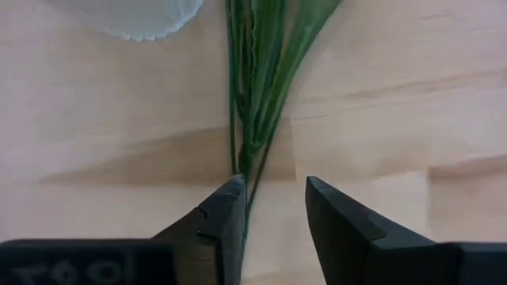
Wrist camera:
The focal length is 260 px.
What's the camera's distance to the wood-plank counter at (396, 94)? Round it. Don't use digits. Twelve centimetres
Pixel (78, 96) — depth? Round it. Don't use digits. Eleven centimetres
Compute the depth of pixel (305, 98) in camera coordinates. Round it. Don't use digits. Twelve centimetres
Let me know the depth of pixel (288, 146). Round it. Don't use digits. Twelve centimetres
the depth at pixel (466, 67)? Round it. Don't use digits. Twelve centimetres
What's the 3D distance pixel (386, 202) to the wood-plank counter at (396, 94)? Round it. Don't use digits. Six centimetres
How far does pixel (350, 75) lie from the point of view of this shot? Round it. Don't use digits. Twelve centimetres
